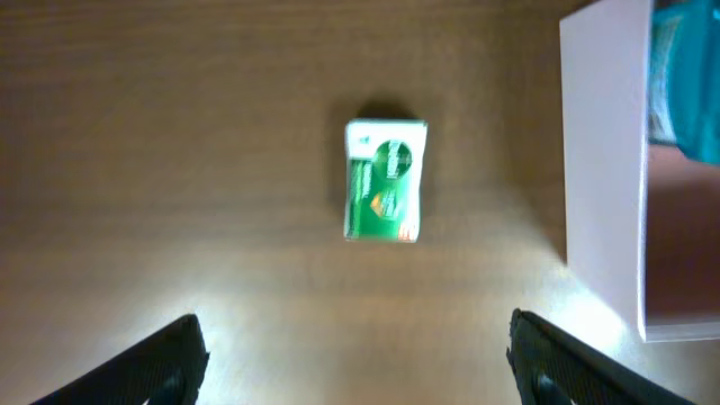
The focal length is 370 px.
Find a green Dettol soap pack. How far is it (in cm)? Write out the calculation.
Pixel: (384, 141)
Edge pixels: (385, 240), (386, 119)
Apparent span = sqrt((386 - 385)^2 + (240 - 119)^2) = 121 px
Real span ≈ 8.9 cm
Depth = focal length * real span / apparent span = 370 * 8.9 / 121 = 27.2 cm
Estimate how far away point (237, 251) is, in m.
0.324
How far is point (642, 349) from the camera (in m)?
0.309
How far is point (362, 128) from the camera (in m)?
0.258
